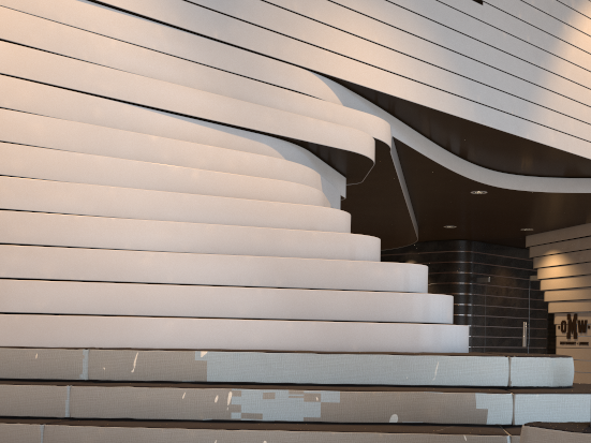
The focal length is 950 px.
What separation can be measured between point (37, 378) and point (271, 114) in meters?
2.50

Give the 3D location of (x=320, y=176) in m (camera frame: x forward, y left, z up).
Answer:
(6.87, -0.18, 0.32)

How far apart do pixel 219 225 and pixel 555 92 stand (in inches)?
201

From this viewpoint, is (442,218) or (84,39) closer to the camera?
(84,39)

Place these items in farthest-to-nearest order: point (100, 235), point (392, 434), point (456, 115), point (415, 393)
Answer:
point (456, 115) → point (100, 235) → point (415, 393) → point (392, 434)

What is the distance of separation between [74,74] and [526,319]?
441 inches

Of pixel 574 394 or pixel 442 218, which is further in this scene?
pixel 442 218

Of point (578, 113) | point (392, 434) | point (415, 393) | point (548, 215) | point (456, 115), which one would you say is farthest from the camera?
point (548, 215)

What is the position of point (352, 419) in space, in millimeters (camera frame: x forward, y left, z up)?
(4622, -281, -984)

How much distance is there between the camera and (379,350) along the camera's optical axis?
5.20 m

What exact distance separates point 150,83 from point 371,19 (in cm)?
223

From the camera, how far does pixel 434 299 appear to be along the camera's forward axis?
18.0 ft

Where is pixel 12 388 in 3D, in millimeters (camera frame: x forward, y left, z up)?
(4709, 1405, -832)

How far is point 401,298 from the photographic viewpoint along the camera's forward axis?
5409 millimetres

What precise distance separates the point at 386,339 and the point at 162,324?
1233 millimetres

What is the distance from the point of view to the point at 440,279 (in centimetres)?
1612

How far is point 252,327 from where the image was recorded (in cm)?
508

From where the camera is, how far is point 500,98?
860 centimetres

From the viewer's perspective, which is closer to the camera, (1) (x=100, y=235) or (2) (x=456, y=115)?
(1) (x=100, y=235)

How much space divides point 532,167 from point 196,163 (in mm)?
5499

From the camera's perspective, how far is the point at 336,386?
15.9ft

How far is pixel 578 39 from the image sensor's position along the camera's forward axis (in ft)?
31.8

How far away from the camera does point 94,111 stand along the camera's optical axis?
18.3ft
